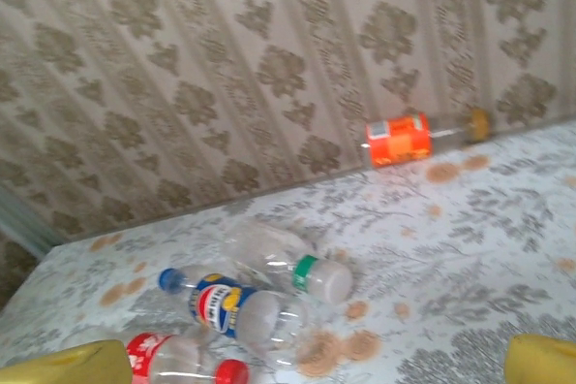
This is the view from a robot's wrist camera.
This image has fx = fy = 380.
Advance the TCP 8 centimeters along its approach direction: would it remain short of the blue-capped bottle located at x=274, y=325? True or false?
True.
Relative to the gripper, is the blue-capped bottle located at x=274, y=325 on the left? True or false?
True.
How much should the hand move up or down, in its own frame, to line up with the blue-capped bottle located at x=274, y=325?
15.8 centimeters down.
